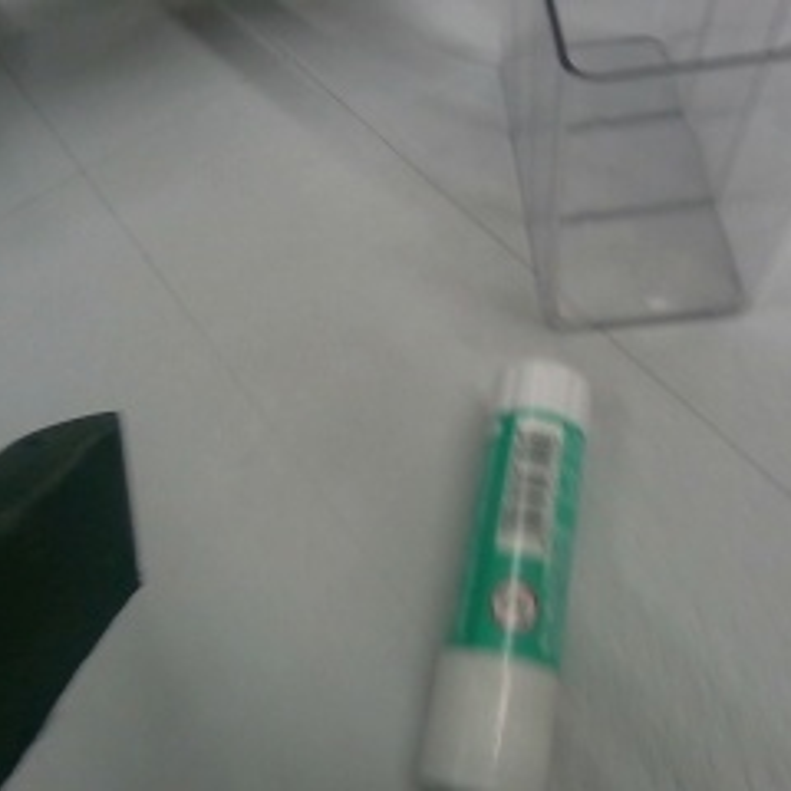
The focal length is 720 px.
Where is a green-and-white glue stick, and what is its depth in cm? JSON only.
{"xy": [486, 753], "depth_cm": 13.6}
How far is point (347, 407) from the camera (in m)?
0.204
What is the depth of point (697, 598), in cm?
16.8
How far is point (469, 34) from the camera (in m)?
0.278
